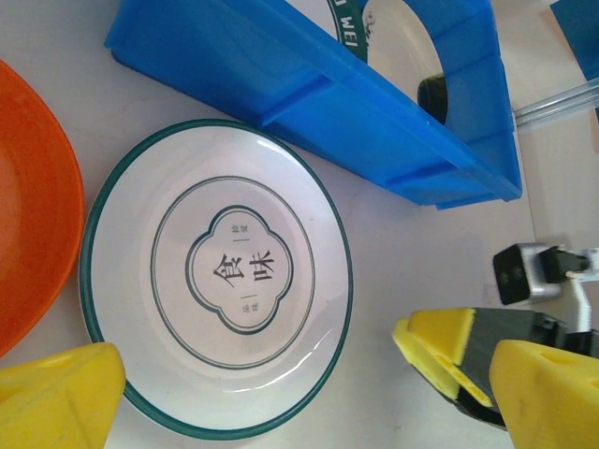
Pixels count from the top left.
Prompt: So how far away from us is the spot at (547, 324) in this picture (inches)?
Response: 8.4 inches

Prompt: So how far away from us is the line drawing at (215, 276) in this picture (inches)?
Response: 8.4 inches

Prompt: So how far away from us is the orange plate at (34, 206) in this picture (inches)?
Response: 6.0 inches

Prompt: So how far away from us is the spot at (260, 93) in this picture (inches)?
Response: 8.6 inches

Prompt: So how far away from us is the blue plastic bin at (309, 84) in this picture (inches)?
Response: 7.9 inches

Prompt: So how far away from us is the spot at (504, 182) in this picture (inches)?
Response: 12.4 inches

